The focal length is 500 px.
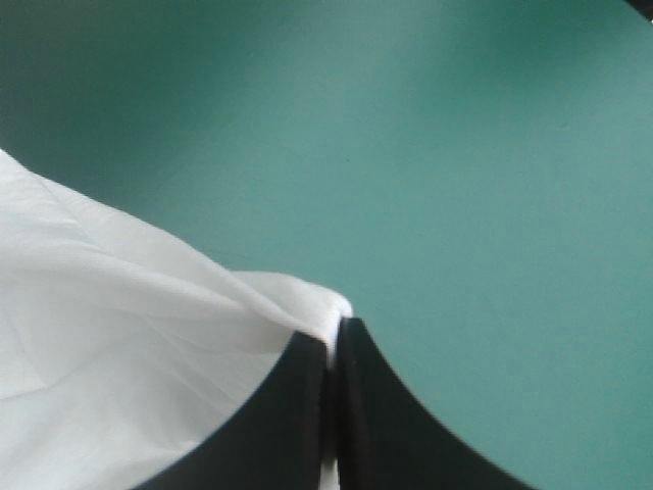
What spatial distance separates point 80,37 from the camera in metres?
0.308

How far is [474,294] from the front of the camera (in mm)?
341

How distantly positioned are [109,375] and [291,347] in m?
0.206

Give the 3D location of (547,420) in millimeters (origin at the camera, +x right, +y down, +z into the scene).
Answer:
(146, 131, 336)

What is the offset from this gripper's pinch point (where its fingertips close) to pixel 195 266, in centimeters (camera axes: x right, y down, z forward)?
(-7.5, -0.6, 16.4)

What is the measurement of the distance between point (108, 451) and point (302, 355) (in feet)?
0.690

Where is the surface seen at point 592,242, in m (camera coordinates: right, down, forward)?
(0.197, 0.016, 0.375)

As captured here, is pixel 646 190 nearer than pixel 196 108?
No

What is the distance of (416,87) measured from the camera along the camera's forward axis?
0.365 metres

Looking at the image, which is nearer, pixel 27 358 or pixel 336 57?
pixel 27 358

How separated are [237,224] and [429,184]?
0.445 ft

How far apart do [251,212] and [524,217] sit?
19.6 cm

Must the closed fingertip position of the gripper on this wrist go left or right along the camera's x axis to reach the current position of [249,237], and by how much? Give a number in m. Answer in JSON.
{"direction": "left", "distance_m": 0.048}

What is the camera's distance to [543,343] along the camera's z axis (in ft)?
1.138

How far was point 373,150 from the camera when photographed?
344 mm

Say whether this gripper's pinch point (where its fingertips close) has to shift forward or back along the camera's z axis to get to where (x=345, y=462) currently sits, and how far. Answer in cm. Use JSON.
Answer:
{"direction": "back", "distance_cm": 3.6}

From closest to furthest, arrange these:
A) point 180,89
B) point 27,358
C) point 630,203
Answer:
point 27,358, point 180,89, point 630,203

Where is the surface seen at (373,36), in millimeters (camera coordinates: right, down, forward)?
(35, -134, 366)

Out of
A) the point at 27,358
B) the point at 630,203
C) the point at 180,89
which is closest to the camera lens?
the point at 27,358

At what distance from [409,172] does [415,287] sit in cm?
7.9

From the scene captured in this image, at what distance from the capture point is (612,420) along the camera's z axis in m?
0.349

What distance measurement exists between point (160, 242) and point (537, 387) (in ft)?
0.853

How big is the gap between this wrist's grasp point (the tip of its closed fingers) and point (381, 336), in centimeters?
20.2

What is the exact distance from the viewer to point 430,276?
0.335 metres

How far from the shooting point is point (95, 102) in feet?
0.991

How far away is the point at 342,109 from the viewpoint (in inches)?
13.60

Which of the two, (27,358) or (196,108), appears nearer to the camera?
(27,358)
